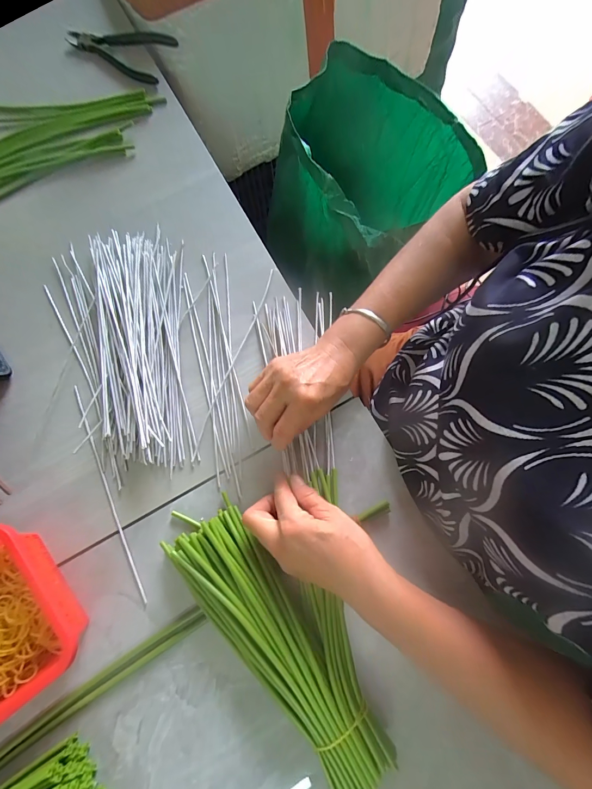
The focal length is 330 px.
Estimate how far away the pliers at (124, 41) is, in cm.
46.4
